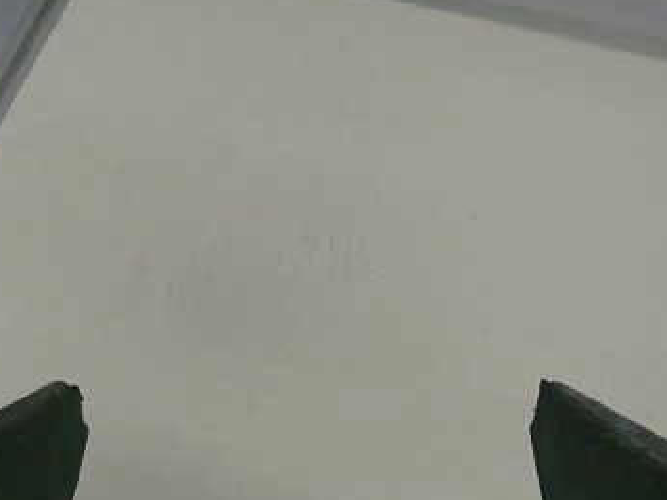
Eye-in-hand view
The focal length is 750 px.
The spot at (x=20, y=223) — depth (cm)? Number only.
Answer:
51.6
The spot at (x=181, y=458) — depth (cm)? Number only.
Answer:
44.4
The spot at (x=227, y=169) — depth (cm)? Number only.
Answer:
54.2
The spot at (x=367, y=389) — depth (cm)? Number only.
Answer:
46.8
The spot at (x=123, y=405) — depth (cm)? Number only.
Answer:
45.8
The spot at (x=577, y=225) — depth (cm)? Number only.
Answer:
52.9
